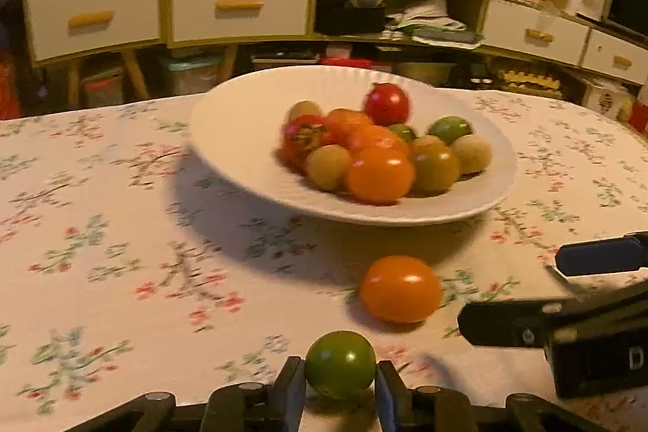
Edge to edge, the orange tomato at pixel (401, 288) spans 0.038 meters.
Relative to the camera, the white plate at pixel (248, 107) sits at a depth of 0.284 meters.
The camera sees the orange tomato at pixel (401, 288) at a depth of 0.189 meters.
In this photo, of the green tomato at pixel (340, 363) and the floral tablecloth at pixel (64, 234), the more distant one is the floral tablecloth.
